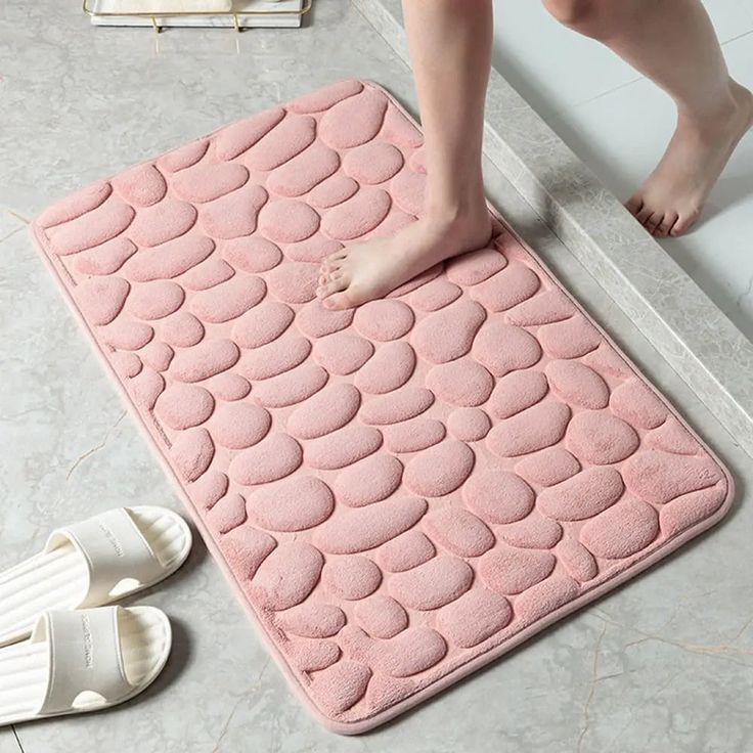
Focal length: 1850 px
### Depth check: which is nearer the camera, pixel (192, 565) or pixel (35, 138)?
Pixel (192, 565)

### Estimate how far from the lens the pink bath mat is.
2.06 meters

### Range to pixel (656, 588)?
1.95 meters

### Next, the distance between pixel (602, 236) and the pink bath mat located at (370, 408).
0.34 meters

